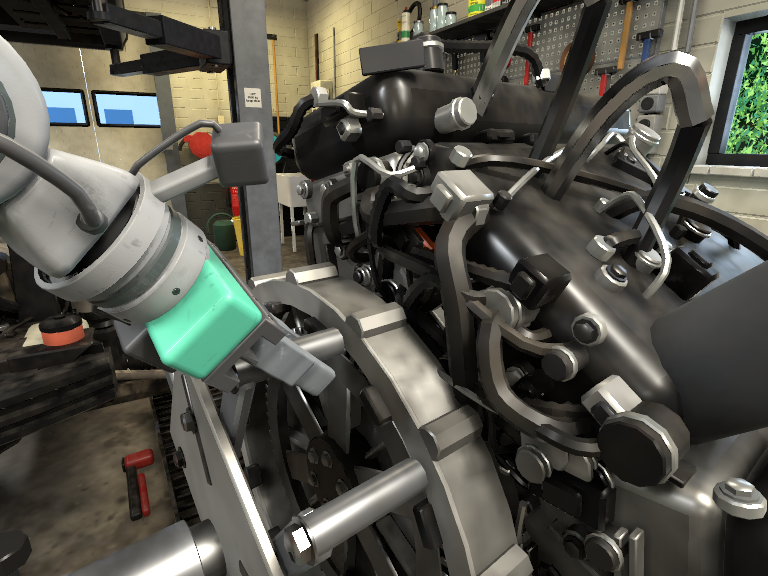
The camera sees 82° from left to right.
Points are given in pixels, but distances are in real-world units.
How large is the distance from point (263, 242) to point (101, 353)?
1.995 metres

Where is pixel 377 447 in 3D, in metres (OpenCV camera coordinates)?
(-0.006, 0.154, 0.429)

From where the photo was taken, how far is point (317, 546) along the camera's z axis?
25.4 cm

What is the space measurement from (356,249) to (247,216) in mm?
2741

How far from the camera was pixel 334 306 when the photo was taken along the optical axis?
36.8 cm

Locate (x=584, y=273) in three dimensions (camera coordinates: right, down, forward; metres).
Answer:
(0.147, -0.011, 0.326)

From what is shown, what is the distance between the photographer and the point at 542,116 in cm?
50.8

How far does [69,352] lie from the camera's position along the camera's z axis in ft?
3.503

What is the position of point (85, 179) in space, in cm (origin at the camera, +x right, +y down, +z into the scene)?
(-12.1, -4.4, 18.0)

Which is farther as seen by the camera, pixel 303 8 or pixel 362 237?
pixel 303 8

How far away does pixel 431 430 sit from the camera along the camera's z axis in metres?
0.298

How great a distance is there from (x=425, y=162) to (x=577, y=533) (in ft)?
0.975

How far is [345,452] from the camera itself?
1.511 feet

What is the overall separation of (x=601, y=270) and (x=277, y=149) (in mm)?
359

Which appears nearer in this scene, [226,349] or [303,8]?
[226,349]

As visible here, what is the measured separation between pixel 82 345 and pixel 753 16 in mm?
2476

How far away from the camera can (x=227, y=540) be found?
38.2 centimetres

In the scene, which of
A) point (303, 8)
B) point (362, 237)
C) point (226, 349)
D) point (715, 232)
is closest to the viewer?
point (226, 349)

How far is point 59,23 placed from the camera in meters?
2.759

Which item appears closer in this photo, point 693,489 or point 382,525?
point 693,489

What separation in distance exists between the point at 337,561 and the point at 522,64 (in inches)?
106.19

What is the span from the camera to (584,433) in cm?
28.4

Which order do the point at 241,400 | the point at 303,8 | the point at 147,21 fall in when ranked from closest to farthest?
1. the point at 241,400
2. the point at 147,21
3. the point at 303,8
